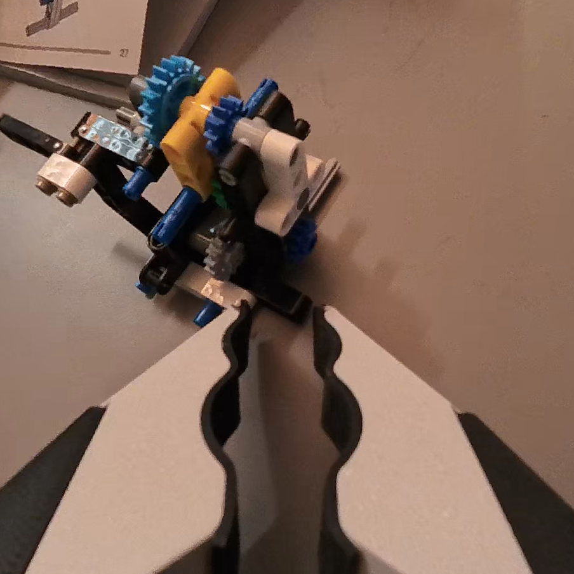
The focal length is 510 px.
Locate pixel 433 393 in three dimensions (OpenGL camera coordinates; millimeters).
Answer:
(28, -21, -96)

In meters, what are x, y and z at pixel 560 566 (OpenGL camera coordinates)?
(0.036, -0.037, -0.063)

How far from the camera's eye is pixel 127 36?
7.29 inches

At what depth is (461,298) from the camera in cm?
15.8

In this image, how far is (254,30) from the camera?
0.216 metres

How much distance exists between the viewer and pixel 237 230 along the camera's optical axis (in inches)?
5.61

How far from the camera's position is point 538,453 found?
0.448 feet

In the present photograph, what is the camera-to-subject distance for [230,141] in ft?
0.418

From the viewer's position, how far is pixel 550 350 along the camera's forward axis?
14.8cm

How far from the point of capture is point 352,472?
0.255 ft

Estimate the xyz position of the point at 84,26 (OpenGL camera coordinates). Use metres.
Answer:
(-0.071, 0.089, -0.193)

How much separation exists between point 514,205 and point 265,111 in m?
0.090

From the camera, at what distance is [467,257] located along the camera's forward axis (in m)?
0.164
